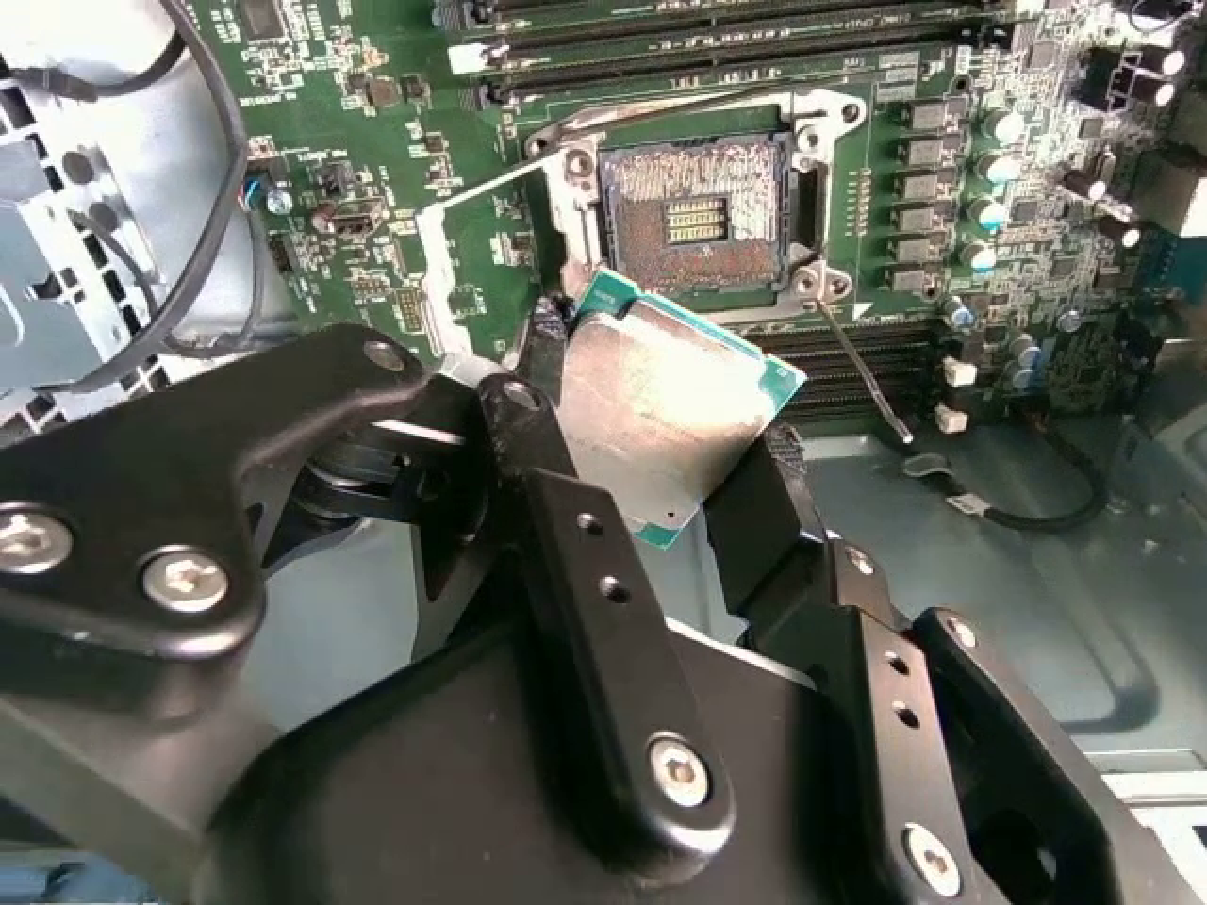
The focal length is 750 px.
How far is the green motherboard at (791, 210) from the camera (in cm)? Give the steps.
Physical span ≈ 28.0 cm
Opposite edges: (264, 210), (1134, 210)
Span in pixels = 1134 − 264 = 870 px
Distance from the camera = focal length × physical span / span in pixels = 750 × 28.0 / 870 = 24.1 cm
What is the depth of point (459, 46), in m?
0.20
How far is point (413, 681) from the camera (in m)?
0.07
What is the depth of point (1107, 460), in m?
0.26
